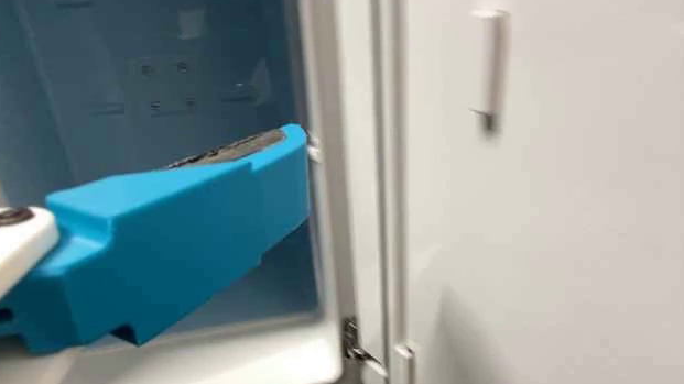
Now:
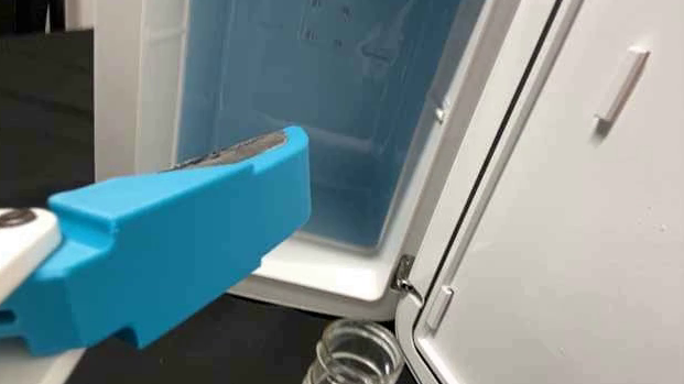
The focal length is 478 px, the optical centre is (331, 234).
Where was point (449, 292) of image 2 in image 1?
[407, 353]
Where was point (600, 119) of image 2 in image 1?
[478, 112]
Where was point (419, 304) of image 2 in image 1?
[382, 373]
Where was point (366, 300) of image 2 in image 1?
[325, 383]
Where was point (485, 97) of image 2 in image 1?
[349, 121]
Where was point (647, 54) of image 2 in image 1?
[501, 17]
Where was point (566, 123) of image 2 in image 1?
[446, 127]
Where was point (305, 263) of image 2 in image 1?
[244, 364]
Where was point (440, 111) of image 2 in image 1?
[313, 150]
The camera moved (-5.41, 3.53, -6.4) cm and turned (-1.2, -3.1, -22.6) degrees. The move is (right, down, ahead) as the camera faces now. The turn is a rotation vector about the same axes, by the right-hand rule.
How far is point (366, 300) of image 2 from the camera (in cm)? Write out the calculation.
Match in image 1: (325, 383)
Lens distortion: small
With the camera's turn undone = (325, 383) rotated by (1.2, 3.1, 22.6) degrees = (296, 363)
Shift in x = 296 - 366 = -70 px
Pixels from centre = 296 - 331 = -35 px
Depth = (focal length · move right - pixels from centre · move ahead) / shift = (478 · (-5.41) - (-35) · (-6.4)) / (-70) = (-2585.98 - 224) / (-70) = -2809.98 / (-70) = 40.1 cm
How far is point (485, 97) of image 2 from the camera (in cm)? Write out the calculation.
Match in image 1: (349, 121)
Lens distortion: small
With the camera's turn undone = (349, 121) rotated by (1.2, 3.1, 22.6) degrees = (419, 131)
Shift in x = 419 - 485 = -66 px
Pixels from centre = 419 - 331 = 88 px
Depth = (focal length · move right - pixels from centre · move ahead) / shift = (478 · (-5.41) - 88 · (-6.4)) / (-66) = (-2585.98 - (-563.2)) / (-66) = -2022.78 / (-66) = 30.6 cm
